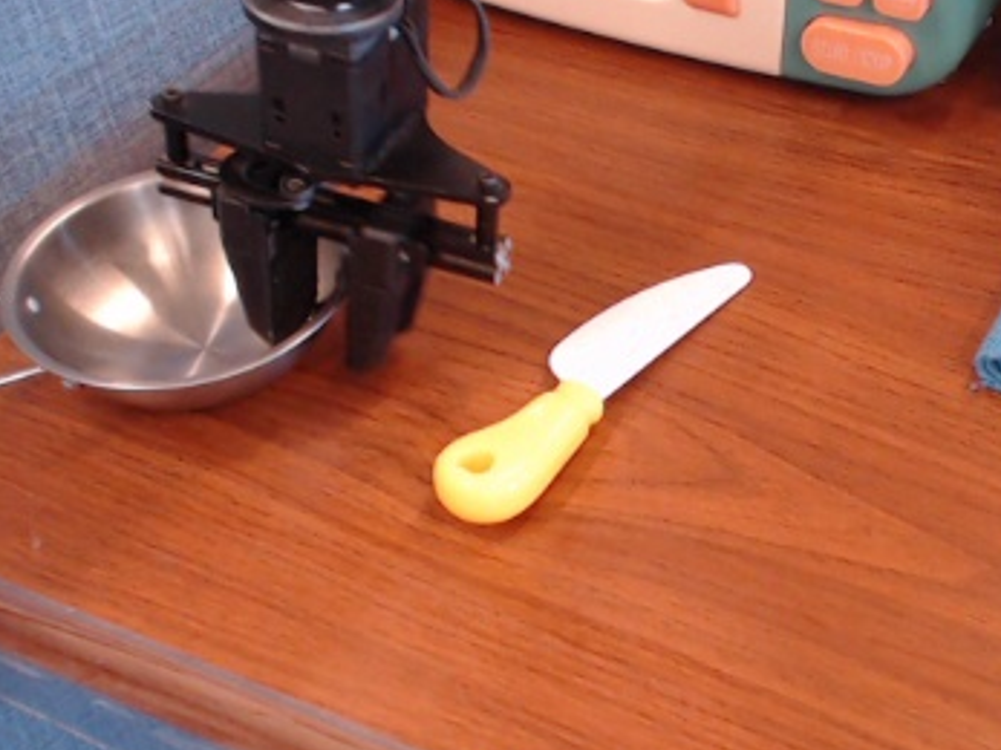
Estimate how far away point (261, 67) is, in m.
0.447
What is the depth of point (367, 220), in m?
0.477
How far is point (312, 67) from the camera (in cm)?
44.3
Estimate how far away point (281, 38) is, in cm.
43.0
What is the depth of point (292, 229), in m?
0.486
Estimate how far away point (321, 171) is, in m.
0.460
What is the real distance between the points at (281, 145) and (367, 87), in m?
0.030
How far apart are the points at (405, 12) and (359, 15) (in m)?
0.029
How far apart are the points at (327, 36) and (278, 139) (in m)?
0.042
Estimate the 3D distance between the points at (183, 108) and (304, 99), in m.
0.046
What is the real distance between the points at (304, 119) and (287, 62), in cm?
1.6
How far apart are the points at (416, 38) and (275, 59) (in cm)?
4.3
